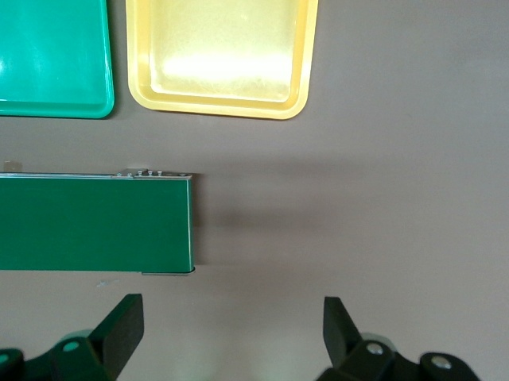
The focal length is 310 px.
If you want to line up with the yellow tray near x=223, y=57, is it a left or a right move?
left
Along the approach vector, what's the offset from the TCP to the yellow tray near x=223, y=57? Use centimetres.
32.9
